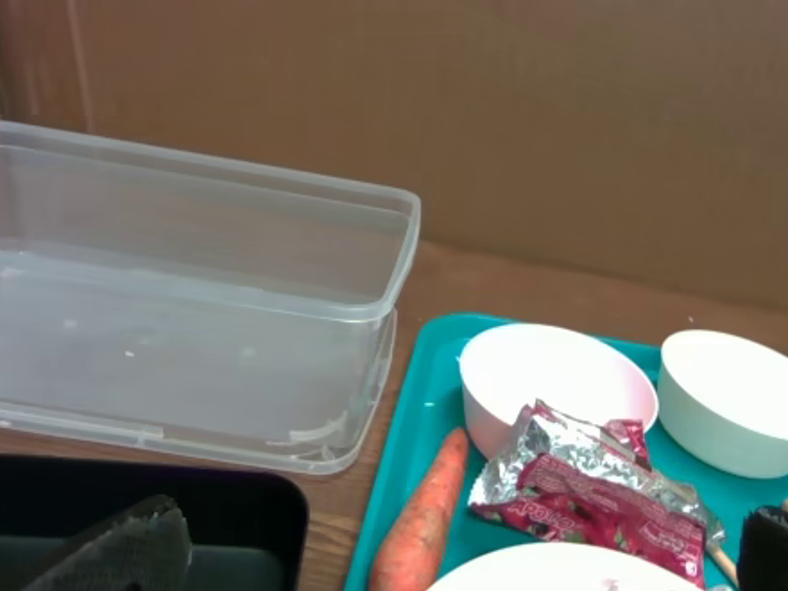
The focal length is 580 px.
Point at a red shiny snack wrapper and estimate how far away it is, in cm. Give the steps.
Location: (568, 486)
Edge pixels: (501, 454), (713, 518)
Span in the image = sqrt((713 - 501)^2 + (518 - 454)^2) = 221 px
Actual span ≈ 11.0 cm
Distance = focal length * actual span / span in the image = 580 * 11.0 / 221 = 28.9 cm
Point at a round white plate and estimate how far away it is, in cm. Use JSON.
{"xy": [538, 584], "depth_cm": 26.0}
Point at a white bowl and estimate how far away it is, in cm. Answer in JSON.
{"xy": [783, 414], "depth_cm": 40.5}
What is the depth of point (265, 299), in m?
0.26
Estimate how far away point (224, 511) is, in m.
0.26
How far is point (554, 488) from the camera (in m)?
0.27
